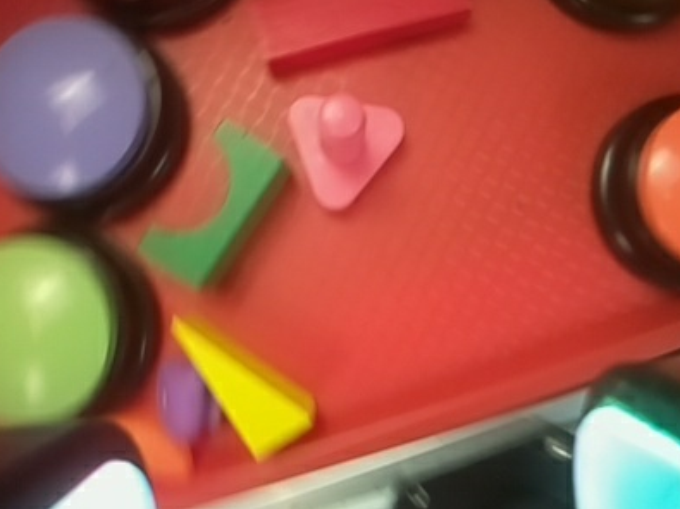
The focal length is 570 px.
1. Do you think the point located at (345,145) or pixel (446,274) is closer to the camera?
the point located at (345,145)
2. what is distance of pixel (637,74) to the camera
approx. 0.25 metres
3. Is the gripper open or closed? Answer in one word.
Open
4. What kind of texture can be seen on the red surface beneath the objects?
It has a fine, repeating raised pattern.
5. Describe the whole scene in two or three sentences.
A red surface holds several small, brightly coloured pieces, including toy-like blocks. Large round buttons with black bases sit around the sides. Dark parts with glossy, pale blue-green tips show at the bottom corners.
